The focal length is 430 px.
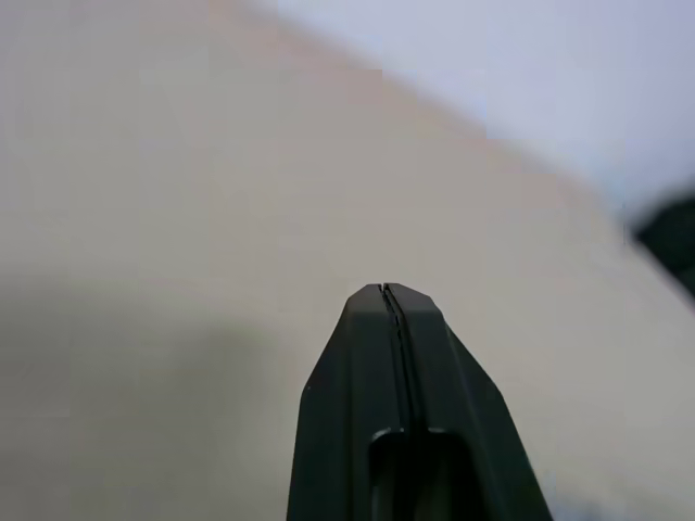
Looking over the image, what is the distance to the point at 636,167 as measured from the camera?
852 millimetres

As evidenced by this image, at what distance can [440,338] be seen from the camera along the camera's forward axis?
0.07m

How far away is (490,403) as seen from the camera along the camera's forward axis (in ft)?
0.21

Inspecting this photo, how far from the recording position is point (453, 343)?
7.1 cm

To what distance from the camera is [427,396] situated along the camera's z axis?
0.197ft

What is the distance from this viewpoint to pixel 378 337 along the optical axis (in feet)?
0.23

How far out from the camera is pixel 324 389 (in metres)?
0.07

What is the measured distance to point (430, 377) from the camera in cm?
6.3

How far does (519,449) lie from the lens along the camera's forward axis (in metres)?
0.06
